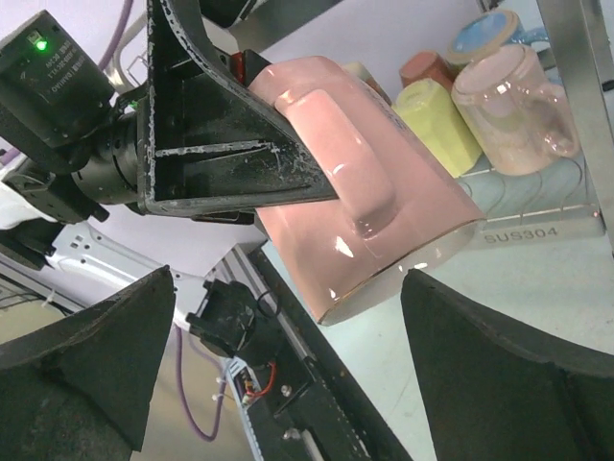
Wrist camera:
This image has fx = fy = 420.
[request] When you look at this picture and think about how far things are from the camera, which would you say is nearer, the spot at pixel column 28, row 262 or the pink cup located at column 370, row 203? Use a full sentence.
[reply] Between the spot at pixel column 28, row 262 and the pink cup located at column 370, row 203, the one closer to the camera is the pink cup located at column 370, row 203.
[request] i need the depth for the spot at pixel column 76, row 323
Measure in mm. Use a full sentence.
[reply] Along the camera's viewing axis, the spot at pixel column 76, row 323 is 93 mm out.
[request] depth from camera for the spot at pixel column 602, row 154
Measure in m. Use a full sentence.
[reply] The range from the camera to the spot at pixel column 602, row 154 is 0.315 m.
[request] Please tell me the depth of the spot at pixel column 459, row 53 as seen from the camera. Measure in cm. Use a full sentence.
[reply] The camera is separated from the spot at pixel column 459, row 53 by 48.7 cm.
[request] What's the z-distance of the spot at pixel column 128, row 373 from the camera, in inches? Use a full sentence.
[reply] The spot at pixel column 128, row 373 lies at roughly 4.1 in from the camera.
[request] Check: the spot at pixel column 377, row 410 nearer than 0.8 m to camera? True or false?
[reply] True.
